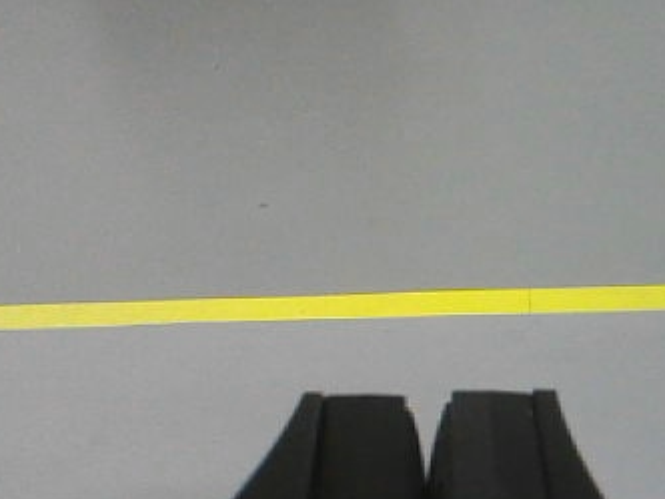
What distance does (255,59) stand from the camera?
7.033 feet

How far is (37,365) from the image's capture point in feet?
4.808

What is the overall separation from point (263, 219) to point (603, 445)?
71.6cm

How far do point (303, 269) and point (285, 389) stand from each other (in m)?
0.256

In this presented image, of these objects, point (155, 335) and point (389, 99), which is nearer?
point (155, 335)

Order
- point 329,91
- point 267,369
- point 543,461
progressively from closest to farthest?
point 543,461, point 267,369, point 329,91

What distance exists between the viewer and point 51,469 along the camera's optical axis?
130.4 centimetres

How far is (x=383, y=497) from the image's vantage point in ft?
0.367

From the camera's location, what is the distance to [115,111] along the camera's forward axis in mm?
2046

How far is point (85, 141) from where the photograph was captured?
196.3 cm

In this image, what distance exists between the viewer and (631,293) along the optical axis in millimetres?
1382

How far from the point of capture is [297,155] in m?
1.810

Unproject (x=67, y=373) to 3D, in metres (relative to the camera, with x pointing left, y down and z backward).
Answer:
(0.367, 0.172, -1.444)

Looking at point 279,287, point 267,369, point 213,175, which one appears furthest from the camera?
point 213,175

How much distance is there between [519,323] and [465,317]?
0.078 metres

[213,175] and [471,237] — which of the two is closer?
[471,237]

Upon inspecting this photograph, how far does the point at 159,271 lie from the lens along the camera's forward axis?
1599 mm

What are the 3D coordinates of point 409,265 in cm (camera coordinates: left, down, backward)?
(-11.8, 2.5, -151.0)

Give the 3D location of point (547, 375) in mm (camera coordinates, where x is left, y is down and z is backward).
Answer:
(-280, 165, -1278)

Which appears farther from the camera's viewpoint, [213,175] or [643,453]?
[213,175]

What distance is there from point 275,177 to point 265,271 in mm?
263

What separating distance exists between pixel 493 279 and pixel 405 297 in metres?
0.133

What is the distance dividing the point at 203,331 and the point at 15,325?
295mm
